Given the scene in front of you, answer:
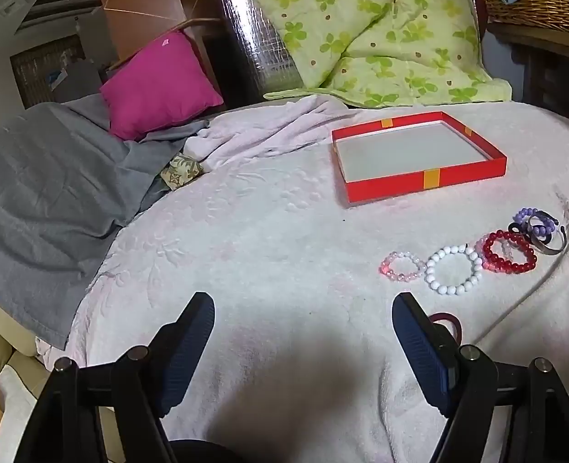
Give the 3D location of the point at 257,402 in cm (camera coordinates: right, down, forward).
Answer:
(-2.7, 15.8, 22.5)

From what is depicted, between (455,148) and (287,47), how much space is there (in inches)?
30.76

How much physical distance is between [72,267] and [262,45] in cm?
104.3

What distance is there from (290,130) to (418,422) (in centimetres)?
64.5

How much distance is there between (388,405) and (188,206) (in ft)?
1.682

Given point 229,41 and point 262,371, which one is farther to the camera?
point 229,41

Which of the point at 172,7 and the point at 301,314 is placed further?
the point at 172,7

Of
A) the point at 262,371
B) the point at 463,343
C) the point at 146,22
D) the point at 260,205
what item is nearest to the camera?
the point at 463,343

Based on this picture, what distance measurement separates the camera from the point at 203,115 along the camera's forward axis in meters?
0.888

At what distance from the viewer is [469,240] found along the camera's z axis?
0.273m

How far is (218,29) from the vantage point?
91.6cm

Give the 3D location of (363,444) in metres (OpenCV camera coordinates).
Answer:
(0.059, 0.171, 0.170)

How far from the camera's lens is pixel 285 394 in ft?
0.732

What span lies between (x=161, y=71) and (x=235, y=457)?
97.9 centimetres

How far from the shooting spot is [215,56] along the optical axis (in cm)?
94.2

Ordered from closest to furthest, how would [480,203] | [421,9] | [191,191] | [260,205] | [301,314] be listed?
[301,314]
[480,203]
[260,205]
[191,191]
[421,9]

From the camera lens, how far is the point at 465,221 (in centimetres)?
29.7

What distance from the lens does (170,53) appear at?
0.748 m

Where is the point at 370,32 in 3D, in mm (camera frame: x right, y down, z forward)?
(297, -711, 783)

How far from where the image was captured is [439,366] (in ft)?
0.216

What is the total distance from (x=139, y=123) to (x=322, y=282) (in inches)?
30.45

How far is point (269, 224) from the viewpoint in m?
0.416

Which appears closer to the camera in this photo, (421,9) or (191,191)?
(191,191)
